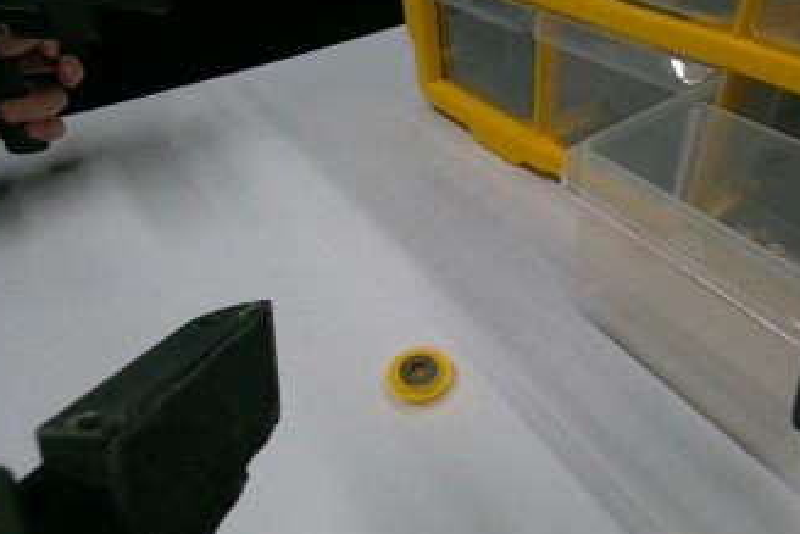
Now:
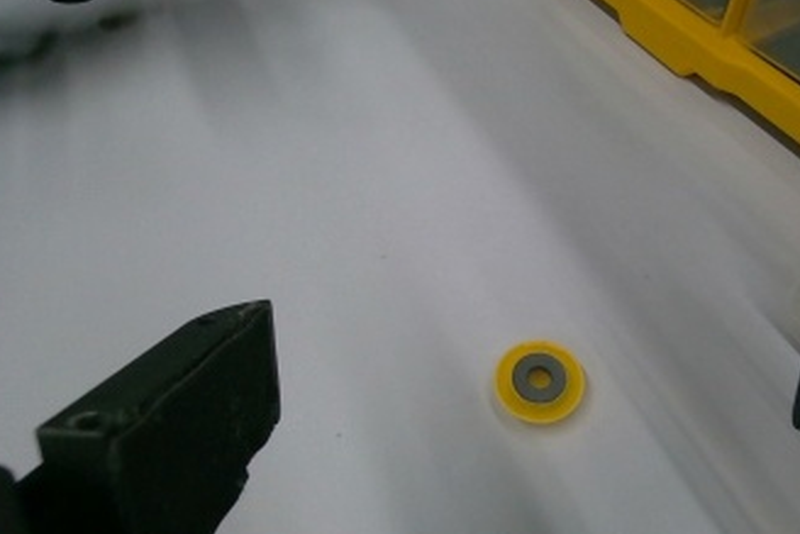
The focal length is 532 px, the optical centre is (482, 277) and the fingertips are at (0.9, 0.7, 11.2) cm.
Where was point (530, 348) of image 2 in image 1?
[412, 352]
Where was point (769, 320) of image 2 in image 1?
[581, 313]
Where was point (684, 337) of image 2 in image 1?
[523, 332]
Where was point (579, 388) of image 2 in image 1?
[447, 374]
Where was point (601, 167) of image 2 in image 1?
[460, 230]
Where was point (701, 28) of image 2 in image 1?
[522, 131]
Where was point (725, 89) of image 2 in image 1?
[545, 169]
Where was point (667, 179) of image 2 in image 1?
[508, 233]
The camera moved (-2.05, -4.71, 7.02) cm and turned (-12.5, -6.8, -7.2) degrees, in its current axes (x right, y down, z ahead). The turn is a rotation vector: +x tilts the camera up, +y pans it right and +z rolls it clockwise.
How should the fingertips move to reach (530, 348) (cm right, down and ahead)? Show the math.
In image 1: (412, 352)
Lens distortion: small
Corrected for the turn = (412, 352) rotated by (12.5, 6.8, 7.2) degrees = (474, 230)
Disparity in y = 230 − 348 = -118 px
Pixels from centre = 230 − 277 = -47 px
Depth = (focal length × move down − pixels from centre × move ahead) ÷ disparity = (532 × (-4.71) − (-47) × 7.02) ÷ (-118) = (-2505.72 − (-329.94)) ÷ (-118) = -2175.78 ÷ (-118) = 18.4 cm
Right of the camera = (x − centre x) × depth ÷ focal length = (530 − 482) × 18.4 ÷ 532 = 1.7 cm
Down from the camera = (y − centre y) × depth ÷ focal length = (348 − 277) × 18.4 ÷ 532 = 2.5 cm
Offset = (right, down, depth) − fingertips = (1.7, 2.5, 18.4) − (0.9, 0.7, 11.2) = (0.8, 1.8, 7.2) cm
Between the fingers? no
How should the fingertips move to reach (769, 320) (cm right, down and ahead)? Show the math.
In image 1: (581, 313)
Lens distortion: small
Corrected for the turn = (581, 313) rotated by (12.5, 6.8, 7.2) degrees = (651, 213)
Disparity in x = 651 − 769 = -118 px
Pixels from centre = 651 − 482 = 169 px
Depth = (focal length × move right − pixels from centre × move ahead) ÷ disparity = (532 × (-2.05) − 169 × 7.02) ÷ (-118) = (-1090.6 − 1186.38) ÷ (-118) = -2276.98 ÷ (-118) = 19.3 cm
Right of the camera = (x − centre x) × depth ÷ focal length = (769 − 482) × 19.3 ÷ 532 = 10.4 cm
Down from the camera = (y − centre y) × depth ÷ focal length = (320 − 277) × 19.3 ÷ 532 = 1.6 cm
Offset = (right, down, depth) − fingertips = (10.4, 1.6, 19.3) − (0.9, 0.7, 11.2) = (9.5, 0.9, 8.1) cm
Between the fingers? no
